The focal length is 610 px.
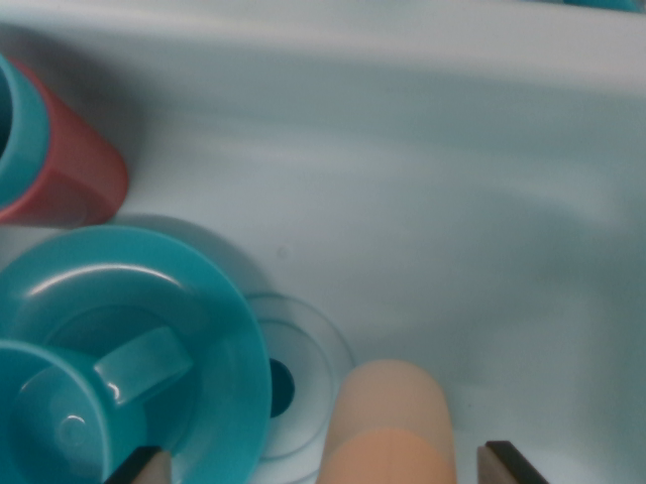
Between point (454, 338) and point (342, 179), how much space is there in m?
0.06

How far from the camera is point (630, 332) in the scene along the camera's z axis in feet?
0.56

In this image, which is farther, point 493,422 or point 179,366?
point 493,422

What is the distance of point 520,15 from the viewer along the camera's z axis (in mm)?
130

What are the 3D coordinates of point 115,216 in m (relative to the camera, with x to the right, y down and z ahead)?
(-0.068, -0.010, 0.199)

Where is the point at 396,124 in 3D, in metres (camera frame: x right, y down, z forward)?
(0.019, -0.034, 0.169)

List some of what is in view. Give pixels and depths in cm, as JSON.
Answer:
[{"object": "shiny teal plate", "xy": [216, 323], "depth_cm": 18.6}]

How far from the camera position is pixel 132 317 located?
0.630 feet

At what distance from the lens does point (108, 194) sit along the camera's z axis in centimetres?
18.6

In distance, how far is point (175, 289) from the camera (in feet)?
0.62

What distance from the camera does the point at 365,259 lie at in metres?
0.19

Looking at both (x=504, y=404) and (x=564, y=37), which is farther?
(x=504, y=404)

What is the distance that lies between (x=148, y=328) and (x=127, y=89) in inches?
2.82

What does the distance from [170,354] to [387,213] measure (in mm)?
78

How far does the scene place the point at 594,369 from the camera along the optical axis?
18.3cm

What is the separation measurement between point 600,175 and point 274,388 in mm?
114

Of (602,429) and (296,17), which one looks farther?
(602,429)

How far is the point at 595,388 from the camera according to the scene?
18.2 cm
